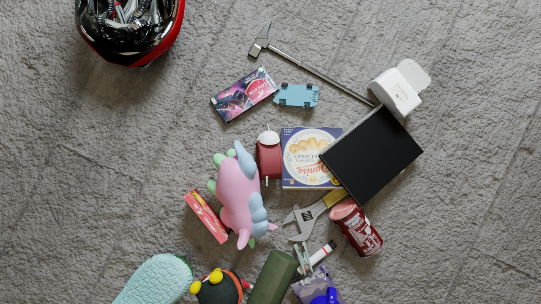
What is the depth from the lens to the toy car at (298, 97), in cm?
91.7
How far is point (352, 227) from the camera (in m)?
0.85
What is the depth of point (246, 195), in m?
0.78
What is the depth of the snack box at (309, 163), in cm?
89.9
